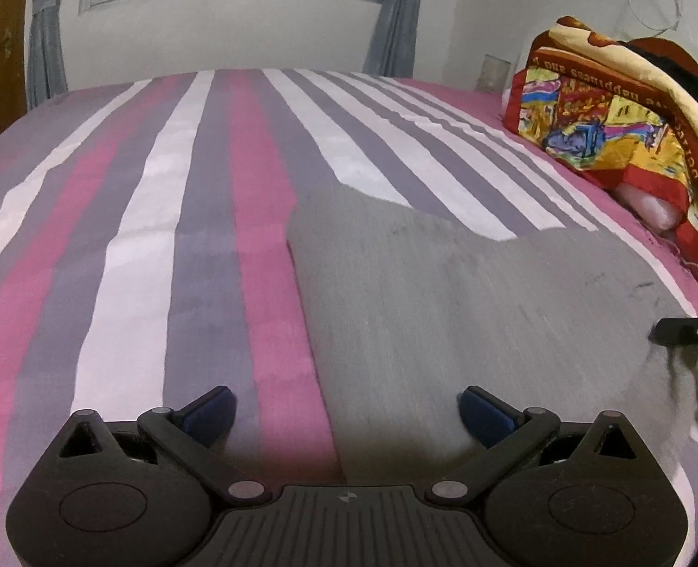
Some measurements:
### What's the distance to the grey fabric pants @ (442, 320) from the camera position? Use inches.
7 in

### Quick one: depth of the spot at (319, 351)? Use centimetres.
17 cm

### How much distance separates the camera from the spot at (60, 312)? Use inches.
6 in

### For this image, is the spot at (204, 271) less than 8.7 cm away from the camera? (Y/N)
N

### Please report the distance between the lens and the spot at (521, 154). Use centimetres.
58 cm

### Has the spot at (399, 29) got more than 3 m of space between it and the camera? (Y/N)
N

